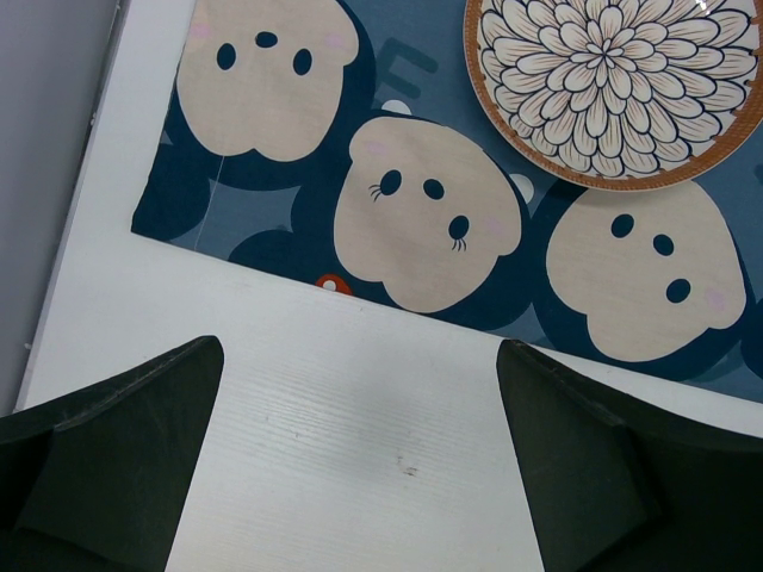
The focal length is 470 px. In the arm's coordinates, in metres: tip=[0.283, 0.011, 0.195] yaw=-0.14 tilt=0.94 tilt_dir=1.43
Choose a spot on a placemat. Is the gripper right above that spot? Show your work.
Placemat: pixel (332, 157)
Where the gripper would land: (369, 331)
Offset right in the picture: about -0.027 m
Offset up in the picture: about 0.122 m
Picture right, in the arm's axes = (cos(yaw), sin(yaw)) = (cos(-0.14), sin(-0.14)) = (0.990, -0.140)
Picture up, in the arm's axes = (-sin(yaw), cos(yaw)) = (0.140, 0.990)
Move = offset right * picture right + offset up * picture up = -0.027 * (0.990, -0.140) + 0.122 * (0.140, 0.990) = (-0.010, 0.125) m
Target = tip + move = (0.283, 0.011) + (-0.010, 0.125) = (0.273, 0.136) m
Length of the move = sqrt((-0.010)^2 + 0.125^2) = 0.125 m
Lined up (within 0.02 m)? 0.125 >= 0.02, so no
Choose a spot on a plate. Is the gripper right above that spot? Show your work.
Plate: pixel (618, 94)
Where the gripper would land: (369, 331)
Offset right in the picture: about 0.173 m
Offset up in the picture: about 0.165 m
Picture right, in the arm's axes = (cos(yaw), sin(yaw)) = (cos(-0.14), sin(-0.14)) = (0.990, -0.140)
Picture up, in the arm's axes = (-sin(yaw), cos(yaw)) = (0.140, 0.990)
Move = offset right * picture right + offset up * picture up = 0.173 * (0.990, -0.140) + 0.165 * (0.140, 0.990) = (0.194, 0.139) m
Target = tip + move = (0.283, 0.011) + (0.194, 0.139) = (0.477, 0.150) m
Length of the move = sqrt(0.194^2 + 0.139^2) = 0.239 m
Lined up (within 0.02 m)? 0.239 >= 0.02, so no
